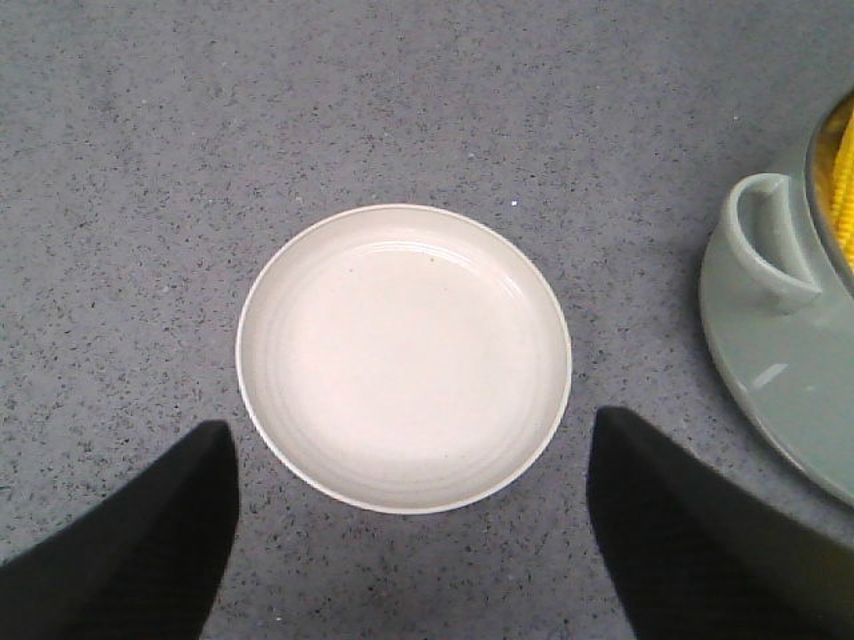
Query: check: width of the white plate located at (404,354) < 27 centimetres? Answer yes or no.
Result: yes
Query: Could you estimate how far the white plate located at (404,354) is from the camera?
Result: ~40.2 centimetres
